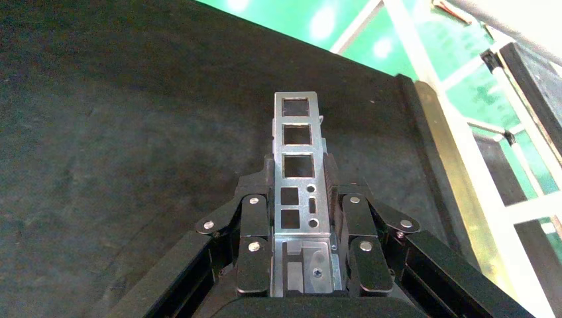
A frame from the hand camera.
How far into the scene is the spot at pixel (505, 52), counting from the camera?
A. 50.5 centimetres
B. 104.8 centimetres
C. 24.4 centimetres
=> B.
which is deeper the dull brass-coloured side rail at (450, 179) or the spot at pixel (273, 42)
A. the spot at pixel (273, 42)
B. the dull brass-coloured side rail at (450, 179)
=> B.
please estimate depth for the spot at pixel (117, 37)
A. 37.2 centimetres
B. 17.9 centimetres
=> B.
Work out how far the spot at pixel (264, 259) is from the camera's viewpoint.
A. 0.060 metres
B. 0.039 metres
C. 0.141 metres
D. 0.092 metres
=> D.
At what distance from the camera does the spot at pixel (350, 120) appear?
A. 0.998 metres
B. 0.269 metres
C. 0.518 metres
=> B.
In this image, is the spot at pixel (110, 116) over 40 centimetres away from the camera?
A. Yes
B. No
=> B.
